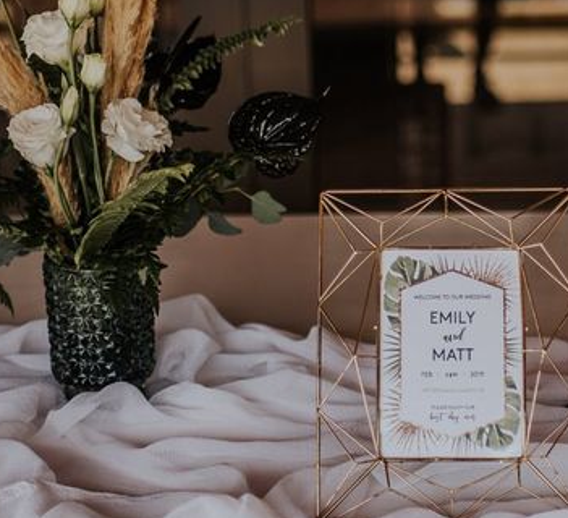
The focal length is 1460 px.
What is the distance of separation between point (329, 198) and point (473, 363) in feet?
0.58

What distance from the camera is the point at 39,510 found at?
42.4 inches

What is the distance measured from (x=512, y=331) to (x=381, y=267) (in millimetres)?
104

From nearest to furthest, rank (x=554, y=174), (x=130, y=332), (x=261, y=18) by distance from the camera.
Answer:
(x=130, y=332), (x=261, y=18), (x=554, y=174)

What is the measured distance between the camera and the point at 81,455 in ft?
3.88

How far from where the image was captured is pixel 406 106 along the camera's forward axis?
3.12m

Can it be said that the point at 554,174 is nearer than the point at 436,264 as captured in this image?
No

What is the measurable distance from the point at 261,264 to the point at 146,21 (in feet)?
1.75

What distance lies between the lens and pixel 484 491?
3.62 feet

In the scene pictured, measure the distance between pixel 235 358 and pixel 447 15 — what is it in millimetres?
1850

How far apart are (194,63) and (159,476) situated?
0.35 m

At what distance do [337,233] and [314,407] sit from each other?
1.79ft

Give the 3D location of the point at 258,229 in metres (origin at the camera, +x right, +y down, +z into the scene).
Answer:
(-0.03, -0.04, 1.85)

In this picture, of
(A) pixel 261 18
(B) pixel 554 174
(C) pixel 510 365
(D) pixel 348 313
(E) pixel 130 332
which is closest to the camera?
(C) pixel 510 365

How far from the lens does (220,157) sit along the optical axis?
1247 mm

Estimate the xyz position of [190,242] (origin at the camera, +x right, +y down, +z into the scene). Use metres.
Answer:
(-0.12, -0.02, 1.80)

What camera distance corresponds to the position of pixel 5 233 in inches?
47.8

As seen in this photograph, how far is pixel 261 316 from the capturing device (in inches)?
60.1

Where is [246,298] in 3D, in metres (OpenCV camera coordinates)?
(-0.04, 0.04, 1.58)

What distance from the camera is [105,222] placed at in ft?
3.93

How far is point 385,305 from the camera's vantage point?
3.47ft

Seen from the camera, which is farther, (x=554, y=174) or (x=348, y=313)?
(x=554, y=174)

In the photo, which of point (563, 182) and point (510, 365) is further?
point (563, 182)
